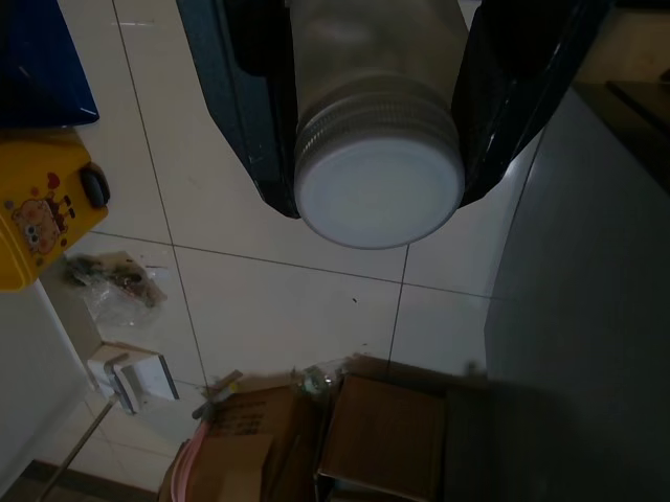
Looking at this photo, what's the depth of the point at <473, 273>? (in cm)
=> 92.0
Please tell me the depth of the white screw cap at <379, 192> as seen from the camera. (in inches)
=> 3.2
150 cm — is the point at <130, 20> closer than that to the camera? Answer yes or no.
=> yes
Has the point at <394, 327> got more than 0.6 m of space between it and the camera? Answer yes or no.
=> yes
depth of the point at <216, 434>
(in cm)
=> 125.0
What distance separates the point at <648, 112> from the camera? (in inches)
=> 21.3
